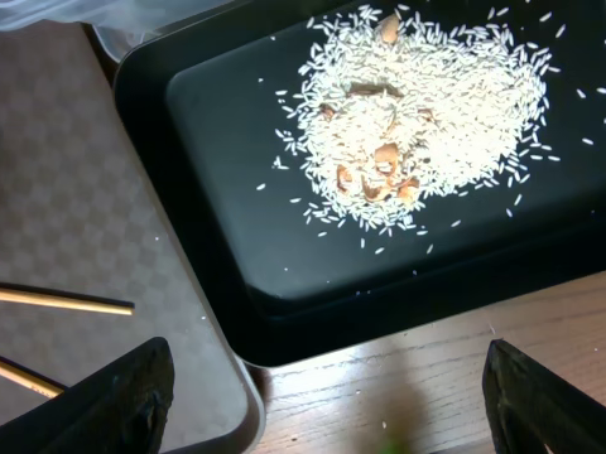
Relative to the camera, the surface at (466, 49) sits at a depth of 0.22 metres.
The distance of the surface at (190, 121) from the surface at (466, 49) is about 0.16 metres.
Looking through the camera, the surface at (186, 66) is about 0.24 metres away.
